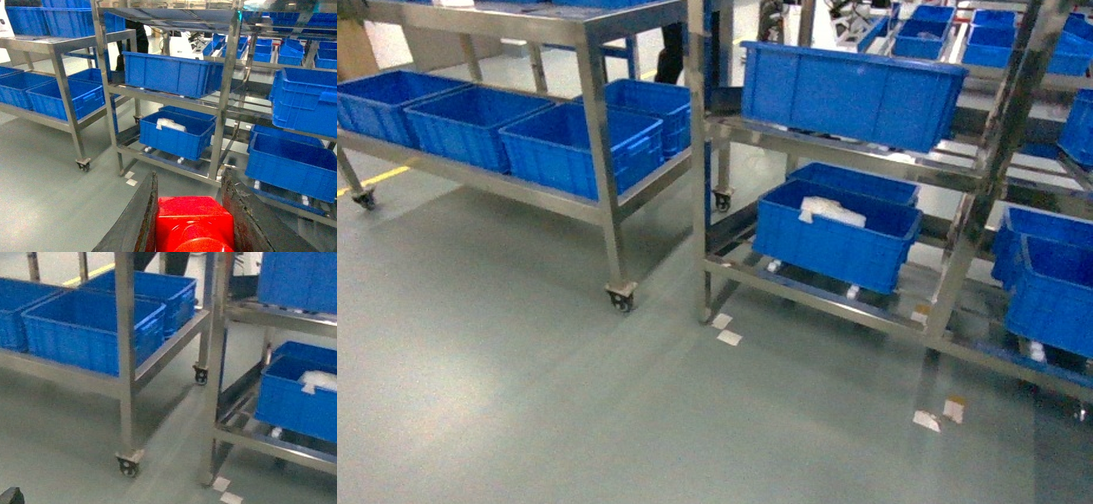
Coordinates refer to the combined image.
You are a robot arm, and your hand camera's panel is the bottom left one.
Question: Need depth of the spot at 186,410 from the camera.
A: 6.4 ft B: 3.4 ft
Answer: A

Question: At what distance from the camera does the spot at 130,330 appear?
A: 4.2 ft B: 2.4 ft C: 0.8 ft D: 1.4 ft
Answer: A

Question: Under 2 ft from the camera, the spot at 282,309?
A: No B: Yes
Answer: A

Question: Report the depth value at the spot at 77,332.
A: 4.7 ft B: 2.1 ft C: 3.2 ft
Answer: A

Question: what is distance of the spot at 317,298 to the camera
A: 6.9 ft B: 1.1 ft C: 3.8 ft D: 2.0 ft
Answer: C

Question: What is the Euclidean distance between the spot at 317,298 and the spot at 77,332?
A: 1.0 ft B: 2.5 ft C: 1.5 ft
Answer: B

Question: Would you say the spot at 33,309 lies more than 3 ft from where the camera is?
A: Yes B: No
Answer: A

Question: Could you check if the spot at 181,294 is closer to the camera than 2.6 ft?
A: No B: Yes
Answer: A

